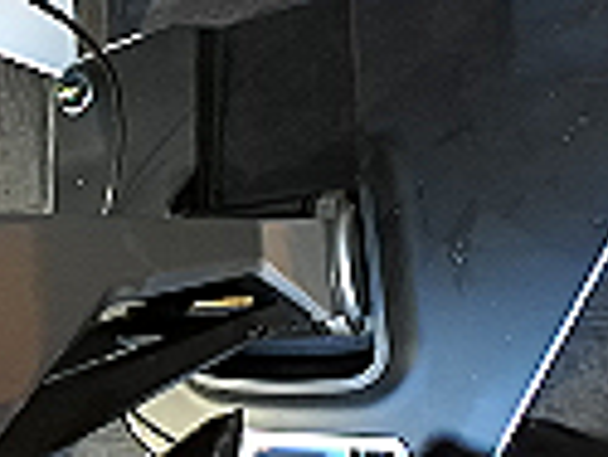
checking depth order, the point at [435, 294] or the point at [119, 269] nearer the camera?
the point at [119, 269]
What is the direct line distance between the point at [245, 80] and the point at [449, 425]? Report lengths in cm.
~42.7 cm
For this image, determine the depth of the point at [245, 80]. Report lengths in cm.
~51.5 cm
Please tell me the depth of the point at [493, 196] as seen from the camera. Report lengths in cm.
~36.5 cm
